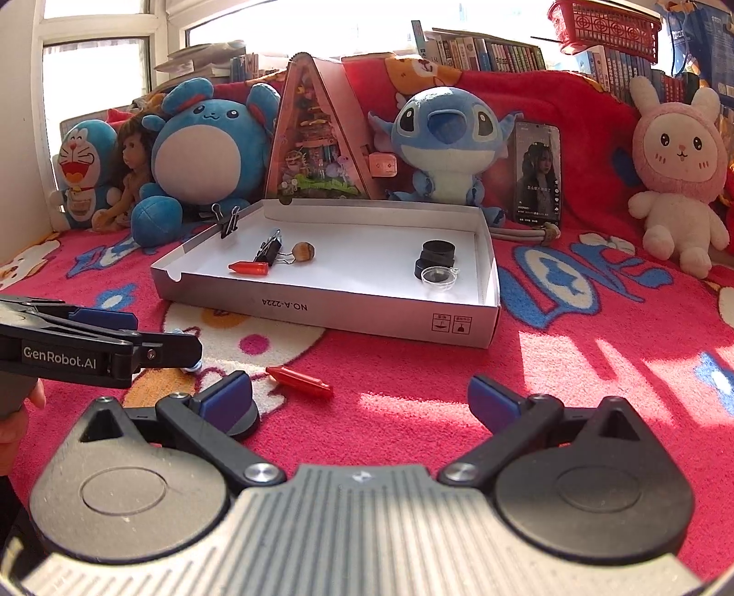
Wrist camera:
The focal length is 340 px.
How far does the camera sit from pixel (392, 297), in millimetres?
Approximately 222mm.

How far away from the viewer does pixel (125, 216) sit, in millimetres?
Approximately 539mm.

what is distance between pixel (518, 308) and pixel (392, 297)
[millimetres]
Approximately 119mm.

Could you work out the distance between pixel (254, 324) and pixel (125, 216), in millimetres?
Approximately 503mm.

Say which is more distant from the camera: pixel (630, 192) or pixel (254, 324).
Pixel (630, 192).

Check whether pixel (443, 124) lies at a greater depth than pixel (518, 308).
Yes.

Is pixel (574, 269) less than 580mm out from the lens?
Yes.

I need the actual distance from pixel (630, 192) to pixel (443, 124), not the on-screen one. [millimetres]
Approximately 324mm.

